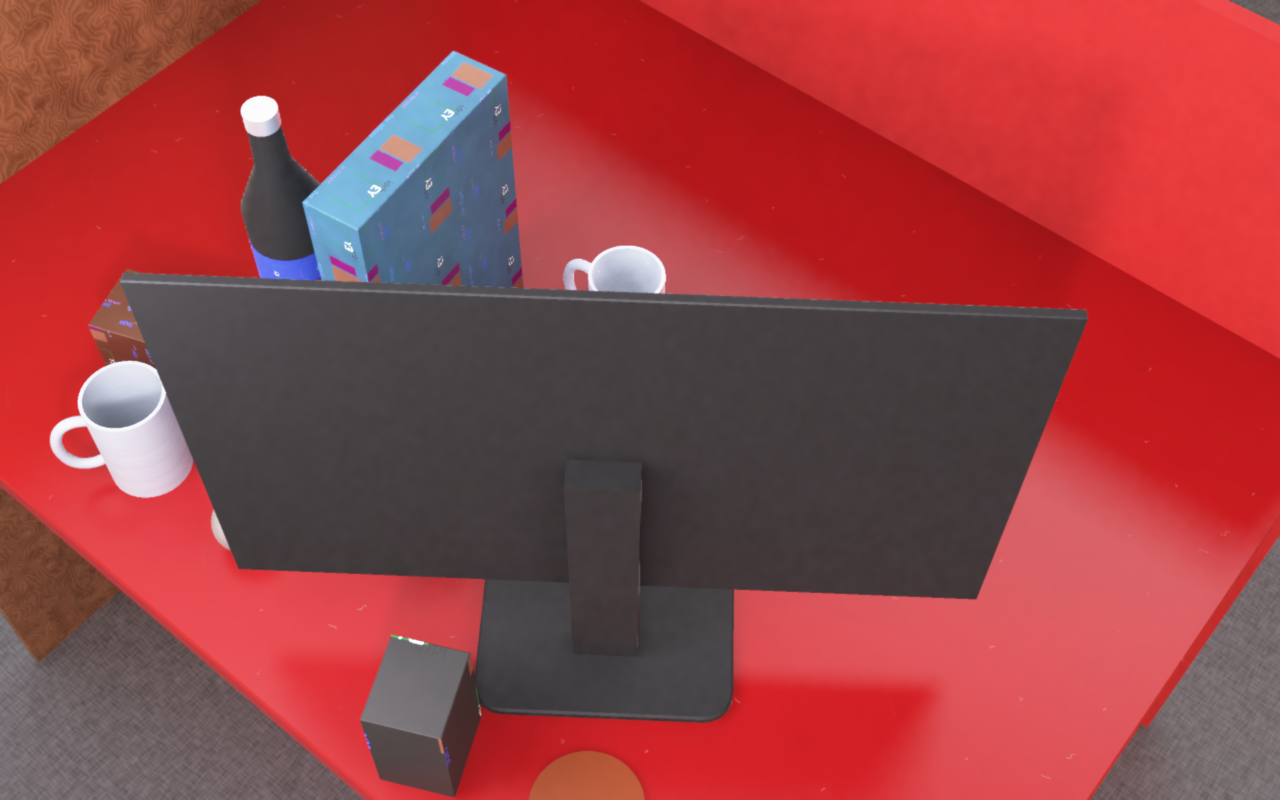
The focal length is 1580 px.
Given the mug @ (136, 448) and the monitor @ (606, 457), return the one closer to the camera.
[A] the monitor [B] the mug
[A] the monitor
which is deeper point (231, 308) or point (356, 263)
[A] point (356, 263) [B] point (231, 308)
[A] point (356, 263)
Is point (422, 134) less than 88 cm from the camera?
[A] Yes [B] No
[B] No
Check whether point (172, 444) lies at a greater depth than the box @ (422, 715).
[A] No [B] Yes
[B] Yes
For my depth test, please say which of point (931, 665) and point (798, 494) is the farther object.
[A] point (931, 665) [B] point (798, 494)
[A] point (931, 665)
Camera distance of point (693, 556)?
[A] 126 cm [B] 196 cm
[A] 126 cm
